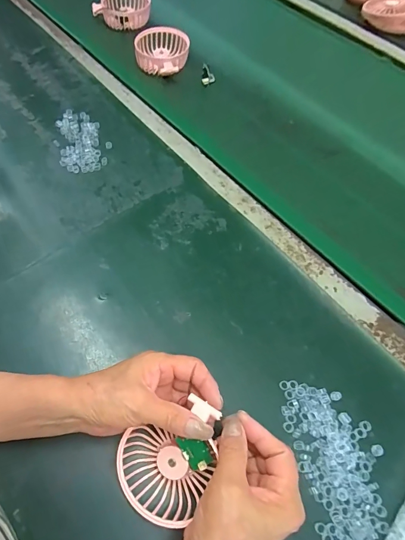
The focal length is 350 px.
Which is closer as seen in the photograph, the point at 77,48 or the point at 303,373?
the point at 303,373

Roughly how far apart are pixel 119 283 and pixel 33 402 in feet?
0.568

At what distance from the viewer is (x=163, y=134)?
54.2 cm

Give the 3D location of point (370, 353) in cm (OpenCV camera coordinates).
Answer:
(16.4, 9.5, 39.3)

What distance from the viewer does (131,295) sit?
1.275 feet

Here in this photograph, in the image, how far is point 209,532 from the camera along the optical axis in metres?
0.213

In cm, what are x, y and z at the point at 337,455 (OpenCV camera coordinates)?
(11.7, 17.5, 32.6)

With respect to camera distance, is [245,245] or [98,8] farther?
[98,8]

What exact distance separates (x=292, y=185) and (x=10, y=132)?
0.435 meters

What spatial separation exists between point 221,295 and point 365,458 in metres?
0.204

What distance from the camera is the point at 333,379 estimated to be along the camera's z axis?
1.217ft

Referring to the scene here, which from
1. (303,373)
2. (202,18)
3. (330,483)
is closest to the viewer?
(330,483)

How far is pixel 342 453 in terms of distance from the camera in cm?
32.7

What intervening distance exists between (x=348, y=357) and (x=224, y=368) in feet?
0.414

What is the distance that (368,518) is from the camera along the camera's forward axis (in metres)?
0.308

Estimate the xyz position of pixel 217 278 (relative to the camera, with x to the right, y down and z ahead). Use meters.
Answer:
(0.009, 0.017, 0.412)

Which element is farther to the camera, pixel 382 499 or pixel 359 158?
pixel 359 158

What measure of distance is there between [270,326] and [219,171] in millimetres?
237

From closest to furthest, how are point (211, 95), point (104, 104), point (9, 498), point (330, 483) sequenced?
point (9, 498), point (330, 483), point (104, 104), point (211, 95)

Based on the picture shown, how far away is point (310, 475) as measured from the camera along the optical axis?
1.043 feet

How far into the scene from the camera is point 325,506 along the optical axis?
308mm

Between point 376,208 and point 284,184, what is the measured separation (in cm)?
12.9

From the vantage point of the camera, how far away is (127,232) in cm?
43.1
